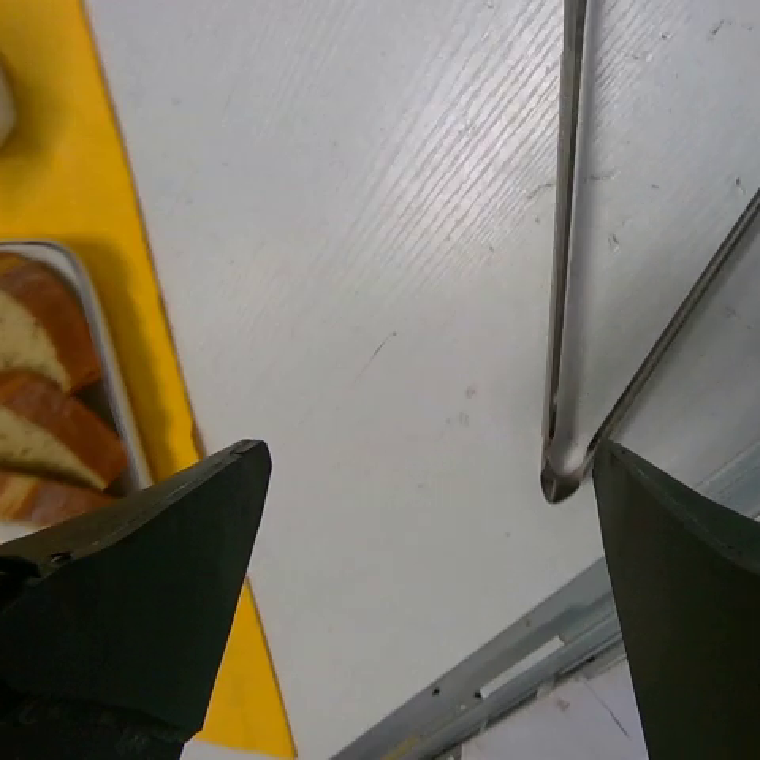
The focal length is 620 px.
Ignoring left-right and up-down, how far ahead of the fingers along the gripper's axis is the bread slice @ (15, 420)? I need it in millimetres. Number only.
119
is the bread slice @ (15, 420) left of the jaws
Yep.
